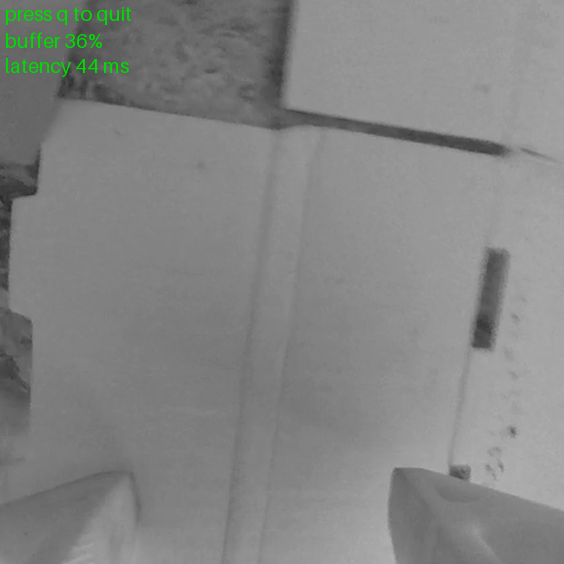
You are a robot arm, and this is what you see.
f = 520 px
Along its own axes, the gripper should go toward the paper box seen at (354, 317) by 1.8 centimetres to the right and 2.6 centimetres up.
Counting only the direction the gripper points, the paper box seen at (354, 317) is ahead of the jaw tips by 2.1 centimetres.
